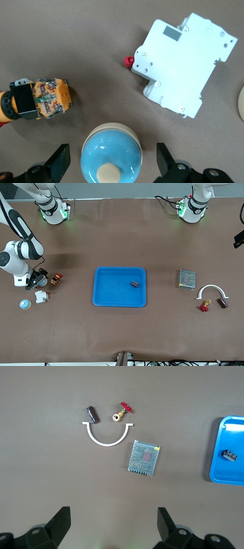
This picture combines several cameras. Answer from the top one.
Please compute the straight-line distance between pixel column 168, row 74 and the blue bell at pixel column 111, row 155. 8.4 cm.
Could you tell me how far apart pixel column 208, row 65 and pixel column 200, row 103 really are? 3.1 cm.
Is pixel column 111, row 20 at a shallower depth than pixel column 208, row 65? No.
